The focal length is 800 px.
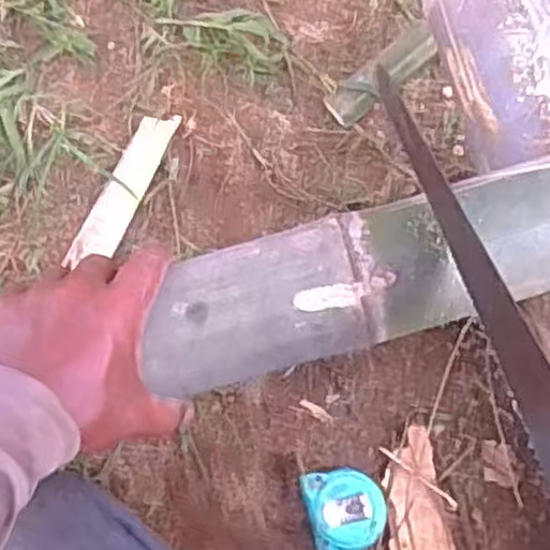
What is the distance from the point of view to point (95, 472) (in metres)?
0.641

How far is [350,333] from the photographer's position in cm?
49.0

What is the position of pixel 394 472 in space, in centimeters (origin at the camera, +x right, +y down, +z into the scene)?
(9.2, 15.3, 63.5)

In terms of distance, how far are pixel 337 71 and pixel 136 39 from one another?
20.0 cm

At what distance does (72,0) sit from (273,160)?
27.1cm

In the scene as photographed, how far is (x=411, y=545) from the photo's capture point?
2.031ft

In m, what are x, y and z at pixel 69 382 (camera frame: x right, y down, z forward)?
(-0.110, 0.057, 0.429)

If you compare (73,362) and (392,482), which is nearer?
(73,362)

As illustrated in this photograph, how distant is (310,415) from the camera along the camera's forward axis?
65.7 centimetres

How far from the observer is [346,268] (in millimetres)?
477

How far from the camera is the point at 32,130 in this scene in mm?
728

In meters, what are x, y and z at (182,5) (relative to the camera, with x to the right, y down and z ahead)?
(-0.091, -0.267, 0.780)

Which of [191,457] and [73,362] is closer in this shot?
[73,362]

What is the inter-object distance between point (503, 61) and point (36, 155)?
410 millimetres

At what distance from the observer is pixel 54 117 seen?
73.7 cm

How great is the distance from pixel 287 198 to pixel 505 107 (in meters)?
0.213

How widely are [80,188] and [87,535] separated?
1.099ft

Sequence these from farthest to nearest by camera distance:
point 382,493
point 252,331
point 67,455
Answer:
point 382,493, point 252,331, point 67,455

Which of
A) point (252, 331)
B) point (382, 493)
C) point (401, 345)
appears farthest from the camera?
point (401, 345)

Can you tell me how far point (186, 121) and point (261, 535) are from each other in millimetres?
368

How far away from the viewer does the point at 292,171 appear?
2.398 feet

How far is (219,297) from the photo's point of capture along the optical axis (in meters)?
0.476

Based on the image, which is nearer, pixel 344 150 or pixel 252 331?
pixel 252 331
